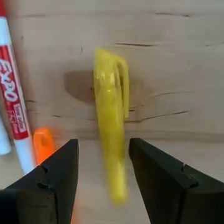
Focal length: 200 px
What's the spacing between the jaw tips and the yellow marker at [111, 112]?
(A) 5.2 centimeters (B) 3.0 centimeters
(B) 3.0 centimeters
